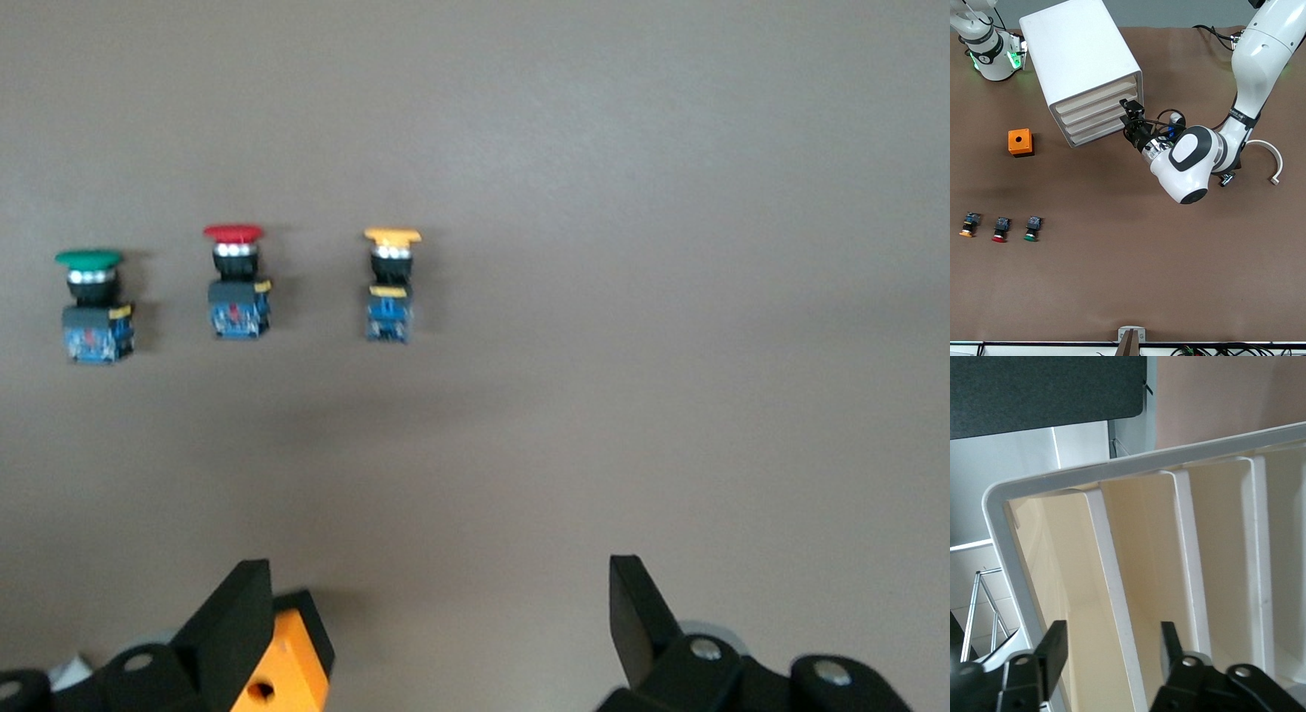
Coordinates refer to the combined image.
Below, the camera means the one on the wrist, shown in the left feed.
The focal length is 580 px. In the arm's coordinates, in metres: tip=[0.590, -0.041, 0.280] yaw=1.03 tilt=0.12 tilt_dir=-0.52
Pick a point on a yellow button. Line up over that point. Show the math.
Yellow button: at (391, 279)
Where the gripper would land: (458, 348)
Offset right in the picture ≈ -0.046 m
Offset up in the picture ≈ 0.057 m
Picture right, in the arm's axes = (cos(yaw), sin(yaw)) = (cos(1.03), sin(1.03)) = (0.515, 0.857)
Picture up, in the arm's axes = (-sin(yaw), cos(yaw)) = (-0.857, 0.515)
Move = offset right × picture right + offset up × picture up = -0.046 × (0.515, 0.857) + 0.057 × (-0.857, 0.515) = (-0.073, -0.010) m
New position = tip + move = (0.590, -0.041) + (-0.073, -0.010) = (0.517, -0.051) m
Distance to move = √((-0.073)² + (-0.010)²) = 0.074 m
Lined up before the move (within 0.02 m)? 0.074 ≥ 0.02, so no
